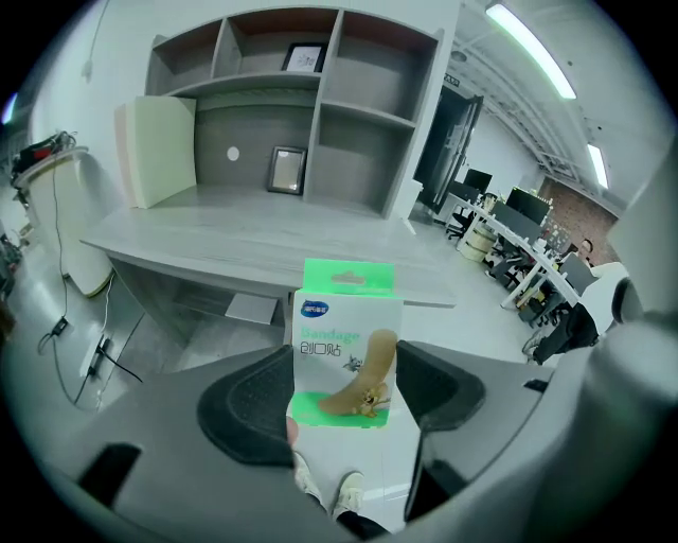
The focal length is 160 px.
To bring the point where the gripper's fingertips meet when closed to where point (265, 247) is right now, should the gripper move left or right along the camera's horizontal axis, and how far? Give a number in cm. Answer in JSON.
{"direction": "left", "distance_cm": 13.4}

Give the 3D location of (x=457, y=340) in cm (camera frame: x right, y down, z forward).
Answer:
(87.9, 54.3, 98.8)

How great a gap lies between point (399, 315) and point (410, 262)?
251 mm

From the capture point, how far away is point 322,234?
321 millimetres

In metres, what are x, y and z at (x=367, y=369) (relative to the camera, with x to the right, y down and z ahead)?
(0.016, 0.059, 0.084)

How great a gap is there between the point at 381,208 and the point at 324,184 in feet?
0.708

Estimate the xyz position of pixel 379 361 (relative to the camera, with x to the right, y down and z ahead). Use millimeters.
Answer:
(23, 54, 84)

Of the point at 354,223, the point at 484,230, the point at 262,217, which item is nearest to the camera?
the point at 262,217

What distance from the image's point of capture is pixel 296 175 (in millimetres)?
471

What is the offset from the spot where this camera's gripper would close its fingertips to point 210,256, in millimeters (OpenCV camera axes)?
(-212, -73, 102)

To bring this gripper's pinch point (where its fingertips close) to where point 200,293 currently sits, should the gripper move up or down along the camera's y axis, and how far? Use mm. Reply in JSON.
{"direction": "down", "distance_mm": 64}

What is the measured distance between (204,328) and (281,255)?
2.877 feet

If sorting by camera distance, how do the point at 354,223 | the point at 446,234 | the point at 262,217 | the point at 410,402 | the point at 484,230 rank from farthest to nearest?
1. the point at 446,234
2. the point at 484,230
3. the point at 354,223
4. the point at 262,217
5. the point at 410,402

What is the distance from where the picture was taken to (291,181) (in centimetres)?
47.7

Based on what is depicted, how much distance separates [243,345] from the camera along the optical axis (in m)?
0.713

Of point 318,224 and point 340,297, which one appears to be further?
point 318,224

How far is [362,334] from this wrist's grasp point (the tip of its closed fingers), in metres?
0.031

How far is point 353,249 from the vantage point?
30.2cm

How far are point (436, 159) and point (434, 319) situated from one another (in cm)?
324.4

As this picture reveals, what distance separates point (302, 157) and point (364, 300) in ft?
1.784

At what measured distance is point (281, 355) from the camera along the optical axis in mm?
71

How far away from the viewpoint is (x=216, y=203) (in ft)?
1.170

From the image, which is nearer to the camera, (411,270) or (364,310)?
(364,310)

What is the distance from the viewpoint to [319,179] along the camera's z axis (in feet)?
1.673

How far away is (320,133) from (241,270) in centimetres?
48.2

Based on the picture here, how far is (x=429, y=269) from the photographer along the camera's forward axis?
306 mm

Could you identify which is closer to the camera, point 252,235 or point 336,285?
point 336,285
